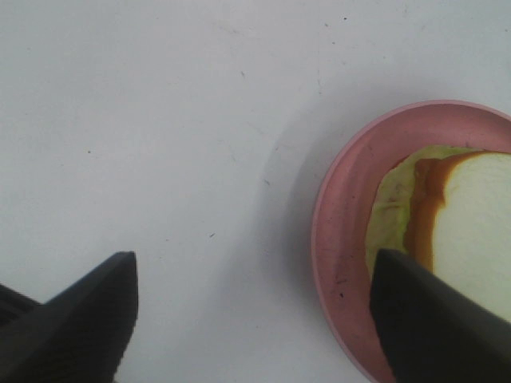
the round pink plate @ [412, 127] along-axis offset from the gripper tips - 7.2 in
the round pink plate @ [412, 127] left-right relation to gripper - right
